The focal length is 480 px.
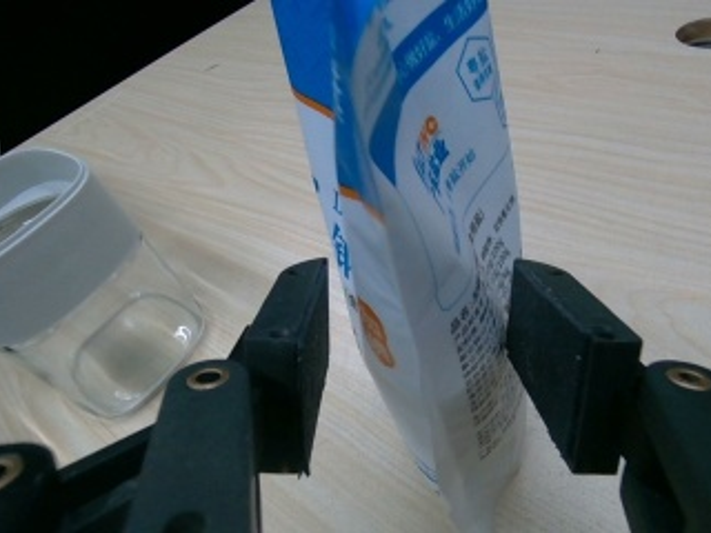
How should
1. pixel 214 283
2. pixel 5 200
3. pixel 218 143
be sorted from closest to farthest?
pixel 5 200, pixel 214 283, pixel 218 143

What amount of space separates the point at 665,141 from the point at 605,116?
0.042 meters

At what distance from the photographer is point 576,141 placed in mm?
289

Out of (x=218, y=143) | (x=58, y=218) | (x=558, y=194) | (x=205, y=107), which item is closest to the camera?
(x=58, y=218)

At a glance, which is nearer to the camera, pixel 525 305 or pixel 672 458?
pixel 672 458

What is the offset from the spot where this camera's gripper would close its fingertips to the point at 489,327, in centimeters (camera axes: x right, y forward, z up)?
(1.2, -1.7, -0.4)

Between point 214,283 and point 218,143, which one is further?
point 218,143

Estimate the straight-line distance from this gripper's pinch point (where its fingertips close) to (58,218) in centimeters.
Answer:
14.2

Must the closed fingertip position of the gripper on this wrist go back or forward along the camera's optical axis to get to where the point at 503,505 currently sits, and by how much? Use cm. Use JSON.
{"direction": "forward", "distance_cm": 5.5}

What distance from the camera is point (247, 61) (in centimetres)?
50.3

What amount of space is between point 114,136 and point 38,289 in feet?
1.063

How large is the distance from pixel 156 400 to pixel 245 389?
195mm

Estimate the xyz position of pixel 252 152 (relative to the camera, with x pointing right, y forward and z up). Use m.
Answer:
(-0.079, 0.376, 0.088)

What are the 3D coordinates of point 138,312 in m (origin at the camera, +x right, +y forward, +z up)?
(-0.097, 0.222, -0.021)

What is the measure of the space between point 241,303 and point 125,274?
6.9 centimetres

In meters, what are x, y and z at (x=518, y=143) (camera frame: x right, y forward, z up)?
(0.104, 0.300, 0.078)

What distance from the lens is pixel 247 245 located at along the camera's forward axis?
30.1 cm

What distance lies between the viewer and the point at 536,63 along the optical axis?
36.1 centimetres

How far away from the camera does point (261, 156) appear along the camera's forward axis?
0.368m

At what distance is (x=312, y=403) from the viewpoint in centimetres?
8.3

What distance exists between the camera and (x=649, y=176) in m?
0.254

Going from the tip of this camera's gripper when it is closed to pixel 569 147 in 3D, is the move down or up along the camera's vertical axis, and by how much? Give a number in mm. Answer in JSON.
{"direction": "up", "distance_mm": 81}

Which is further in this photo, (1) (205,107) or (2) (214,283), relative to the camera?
(1) (205,107)

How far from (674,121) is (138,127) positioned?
1.426ft

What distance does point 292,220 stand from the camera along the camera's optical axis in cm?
30.5

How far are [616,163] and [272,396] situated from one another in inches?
10.38

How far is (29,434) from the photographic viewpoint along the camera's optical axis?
24.5 cm
